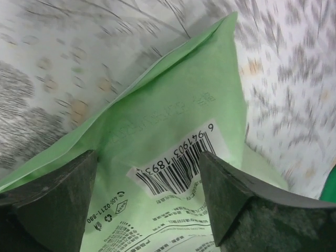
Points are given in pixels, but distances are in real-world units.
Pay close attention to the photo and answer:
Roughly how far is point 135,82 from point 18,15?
81 millimetres

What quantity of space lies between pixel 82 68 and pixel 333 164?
30.0cm

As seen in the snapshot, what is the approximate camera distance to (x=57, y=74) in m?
0.146

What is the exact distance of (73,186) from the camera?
0.335 ft

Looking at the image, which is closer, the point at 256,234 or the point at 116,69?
the point at 256,234

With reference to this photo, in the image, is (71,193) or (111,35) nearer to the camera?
(71,193)

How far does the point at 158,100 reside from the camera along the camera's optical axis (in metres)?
0.149

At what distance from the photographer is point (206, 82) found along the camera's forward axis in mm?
154

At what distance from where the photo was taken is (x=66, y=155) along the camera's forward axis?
0.146m

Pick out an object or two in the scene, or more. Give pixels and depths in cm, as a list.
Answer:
- light green bag [171, 121]: 14.8 cm

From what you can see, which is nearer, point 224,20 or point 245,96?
point 224,20

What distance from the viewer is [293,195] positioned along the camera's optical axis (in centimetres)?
8.0

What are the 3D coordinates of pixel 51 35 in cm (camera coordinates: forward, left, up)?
(13.8, 7.4, 5.8)

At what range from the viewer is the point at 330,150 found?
27.5 cm

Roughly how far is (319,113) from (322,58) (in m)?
0.056

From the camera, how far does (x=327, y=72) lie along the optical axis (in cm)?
23.7

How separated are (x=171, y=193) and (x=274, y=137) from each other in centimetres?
13.3

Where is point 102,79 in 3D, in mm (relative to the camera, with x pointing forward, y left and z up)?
(158, 46, 33)
